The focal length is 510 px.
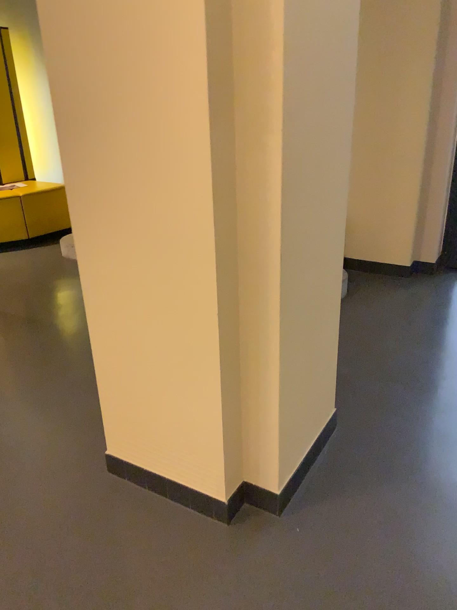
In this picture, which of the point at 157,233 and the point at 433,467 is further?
the point at 433,467

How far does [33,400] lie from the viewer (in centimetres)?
246

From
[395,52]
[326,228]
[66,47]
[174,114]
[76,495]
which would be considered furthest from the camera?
[395,52]

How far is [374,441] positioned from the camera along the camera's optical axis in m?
2.11

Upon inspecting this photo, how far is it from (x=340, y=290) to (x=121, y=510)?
1.23m

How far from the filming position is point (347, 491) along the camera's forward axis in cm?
186

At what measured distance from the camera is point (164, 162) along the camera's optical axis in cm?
134

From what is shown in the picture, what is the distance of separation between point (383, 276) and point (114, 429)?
2634 mm

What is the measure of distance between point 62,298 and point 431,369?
2.49 m

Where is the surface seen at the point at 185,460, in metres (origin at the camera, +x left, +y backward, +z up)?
(0.14, -1.73, -0.55)

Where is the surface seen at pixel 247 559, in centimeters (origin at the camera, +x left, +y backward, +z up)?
(-6, -160, -83)

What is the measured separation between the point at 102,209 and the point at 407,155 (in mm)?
2652

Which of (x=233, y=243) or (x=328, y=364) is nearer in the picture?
(x=233, y=243)

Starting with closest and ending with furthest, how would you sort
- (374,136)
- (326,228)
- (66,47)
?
(66,47) < (326,228) < (374,136)

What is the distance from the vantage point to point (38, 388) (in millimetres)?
2561

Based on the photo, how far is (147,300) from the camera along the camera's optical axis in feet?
5.12

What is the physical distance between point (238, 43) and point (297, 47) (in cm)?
16

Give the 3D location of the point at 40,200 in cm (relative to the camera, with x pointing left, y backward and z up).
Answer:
(179, -485, 94)

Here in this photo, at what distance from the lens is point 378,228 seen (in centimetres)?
379

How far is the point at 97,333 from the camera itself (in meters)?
1.73

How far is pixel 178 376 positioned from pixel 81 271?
1.57ft

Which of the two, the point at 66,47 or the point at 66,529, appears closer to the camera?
the point at 66,47

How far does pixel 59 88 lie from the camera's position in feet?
4.68
